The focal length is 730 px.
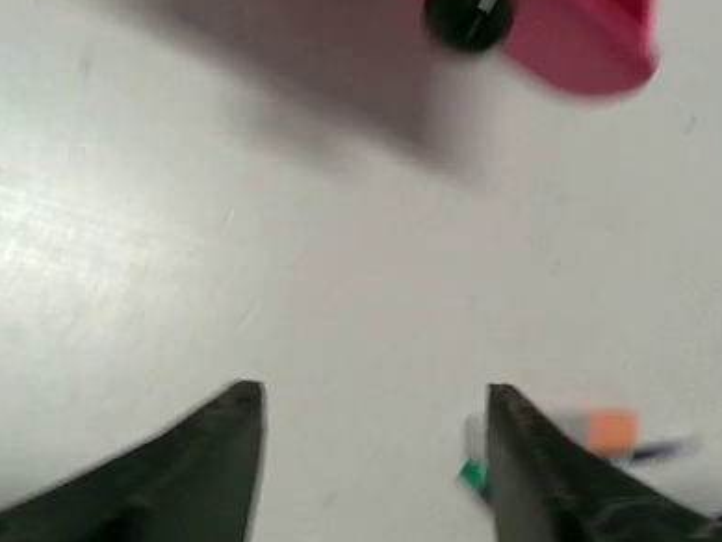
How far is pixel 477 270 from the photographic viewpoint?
366mm

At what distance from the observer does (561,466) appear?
0.094m

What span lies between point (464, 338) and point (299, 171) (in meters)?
0.115

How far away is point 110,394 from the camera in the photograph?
25.4 centimetres

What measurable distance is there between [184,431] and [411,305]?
0.231 metres

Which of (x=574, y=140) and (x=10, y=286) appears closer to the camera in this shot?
(x=10, y=286)

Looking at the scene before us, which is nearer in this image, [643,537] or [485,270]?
[643,537]

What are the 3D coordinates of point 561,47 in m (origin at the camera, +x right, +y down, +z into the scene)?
(0.075, -0.084, 0.274)

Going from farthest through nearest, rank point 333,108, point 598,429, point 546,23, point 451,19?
point 598,429
point 333,108
point 546,23
point 451,19

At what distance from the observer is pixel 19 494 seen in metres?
0.233

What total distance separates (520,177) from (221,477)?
313 mm

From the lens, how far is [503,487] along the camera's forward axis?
111mm

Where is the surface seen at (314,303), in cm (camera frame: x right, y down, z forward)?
(-1.9, 1.4, 30.7)

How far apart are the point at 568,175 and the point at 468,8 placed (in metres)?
0.201

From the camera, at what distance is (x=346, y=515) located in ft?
0.992

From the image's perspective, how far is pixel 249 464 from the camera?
0.133m

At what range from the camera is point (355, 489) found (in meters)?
0.307

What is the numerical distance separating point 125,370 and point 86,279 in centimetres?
3.4

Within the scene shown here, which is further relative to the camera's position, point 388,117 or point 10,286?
point 388,117

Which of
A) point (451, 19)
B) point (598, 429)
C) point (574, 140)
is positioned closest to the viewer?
point (451, 19)

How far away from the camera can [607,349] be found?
0.420 m

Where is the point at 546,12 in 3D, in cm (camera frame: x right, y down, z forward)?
(6.6, -9.1, 25.9)

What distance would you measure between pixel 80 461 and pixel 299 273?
4.36 inches
